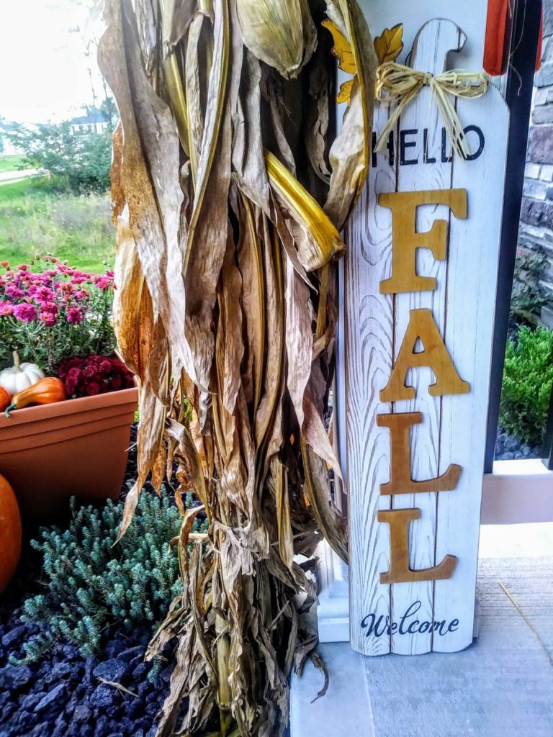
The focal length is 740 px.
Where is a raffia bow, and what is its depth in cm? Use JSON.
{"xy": [440, 88], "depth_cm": 101.5}
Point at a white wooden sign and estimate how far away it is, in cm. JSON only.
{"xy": [421, 363], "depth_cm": 115.1}
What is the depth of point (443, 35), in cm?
100.1
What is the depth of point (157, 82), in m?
0.978
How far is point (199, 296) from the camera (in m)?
1.039
